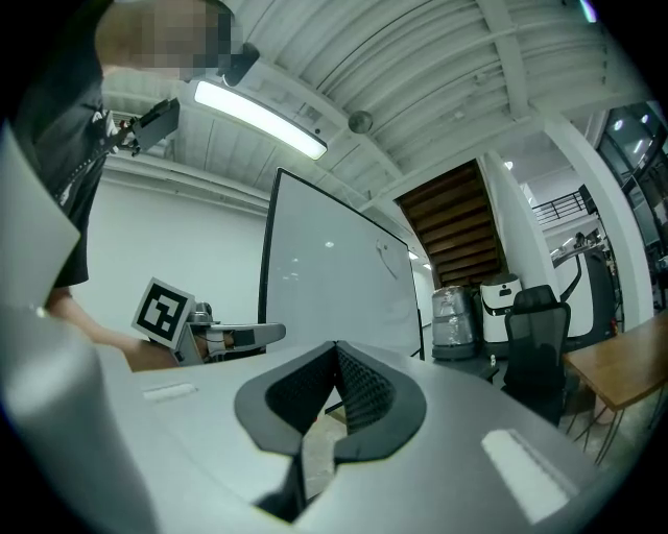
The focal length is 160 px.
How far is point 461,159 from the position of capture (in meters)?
1.251

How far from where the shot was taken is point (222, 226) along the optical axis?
1.763 meters

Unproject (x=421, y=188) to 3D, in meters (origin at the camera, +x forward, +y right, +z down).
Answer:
(1.901, 1.184, -1.069)

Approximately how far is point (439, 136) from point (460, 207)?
3.556ft

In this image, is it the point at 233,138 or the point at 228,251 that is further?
the point at 228,251

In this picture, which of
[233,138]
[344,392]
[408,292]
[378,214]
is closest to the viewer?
[344,392]

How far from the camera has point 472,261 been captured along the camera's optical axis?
2.210m

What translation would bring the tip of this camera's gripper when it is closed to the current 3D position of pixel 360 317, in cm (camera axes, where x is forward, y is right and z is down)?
(56.5, 11.8, 17.8)

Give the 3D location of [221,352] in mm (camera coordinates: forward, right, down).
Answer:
(141, -127, 97)

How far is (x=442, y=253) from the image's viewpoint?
2.501 meters

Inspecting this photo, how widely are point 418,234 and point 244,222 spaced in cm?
261.2

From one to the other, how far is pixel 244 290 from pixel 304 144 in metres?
1.703

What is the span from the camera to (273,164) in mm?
1650

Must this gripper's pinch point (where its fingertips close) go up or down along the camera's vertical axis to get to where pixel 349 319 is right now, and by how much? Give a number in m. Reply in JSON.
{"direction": "down", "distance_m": 0.168}

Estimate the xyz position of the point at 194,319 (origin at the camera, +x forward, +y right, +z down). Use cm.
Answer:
(13.1, -15.1, 5.8)

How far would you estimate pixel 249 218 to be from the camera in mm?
2033

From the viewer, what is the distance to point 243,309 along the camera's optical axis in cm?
169.4

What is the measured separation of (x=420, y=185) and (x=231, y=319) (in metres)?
2.949

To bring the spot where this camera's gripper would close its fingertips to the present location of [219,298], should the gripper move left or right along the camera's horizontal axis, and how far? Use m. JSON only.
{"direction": "left", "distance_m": 1.313}

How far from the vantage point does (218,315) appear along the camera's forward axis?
1.486 m

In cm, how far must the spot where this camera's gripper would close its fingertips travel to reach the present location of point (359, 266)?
66.7

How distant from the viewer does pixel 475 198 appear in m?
1.708

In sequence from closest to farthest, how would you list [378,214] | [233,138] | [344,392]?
[344,392] < [233,138] < [378,214]

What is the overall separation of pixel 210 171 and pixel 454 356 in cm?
408.5

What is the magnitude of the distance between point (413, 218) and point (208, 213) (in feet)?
9.597

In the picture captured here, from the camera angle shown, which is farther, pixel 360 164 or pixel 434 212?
pixel 434 212

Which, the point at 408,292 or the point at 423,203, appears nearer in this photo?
the point at 408,292
